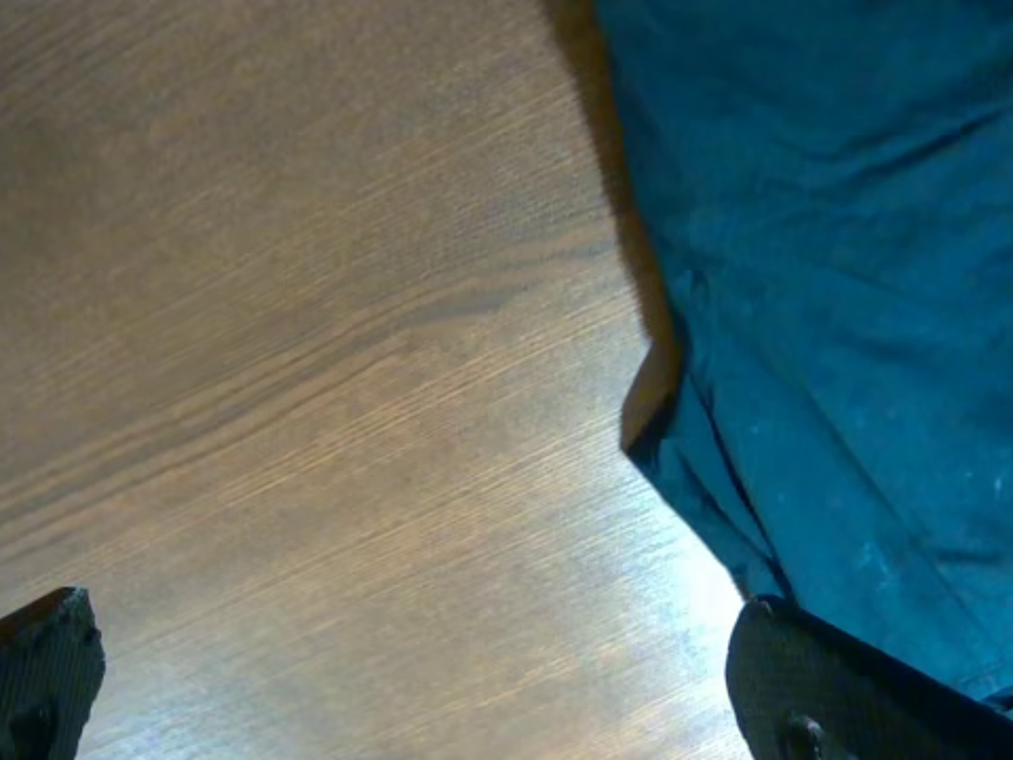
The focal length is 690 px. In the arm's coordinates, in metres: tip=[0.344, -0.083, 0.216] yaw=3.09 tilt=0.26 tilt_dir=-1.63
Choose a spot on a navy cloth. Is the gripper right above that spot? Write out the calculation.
Navy cloth: pixel (857, 134)
Where the gripper would land: (415, 370)
Offset right in the picture: about 0.171 m
Offset up in the picture: about 0.101 m
Picture right, in the arm's axes = (cos(yaw), sin(yaw)) = (cos(3.09), sin(3.09)) = (-0.999, 0.052)
Picture up, in the arm's axes = (-sin(yaw), cos(yaw)) = (-0.052, -0.999)
Move = offset right * picture right + offset up * picture up = 0.171 * (-0.999, 0.052) + 0.101 * (-0.052, -0.999) = (-0.176, -0.092) m
Target = tip + move = (0.344, -0.083) + (-0.176, -0.092) = (0.168, -0.175) m
Distance to move = sqrt((-0.176)^2 + (-0.092)^2) = 0.199 m
Lined up (within 0.02 m)? 0.199 >= 0.02, so no
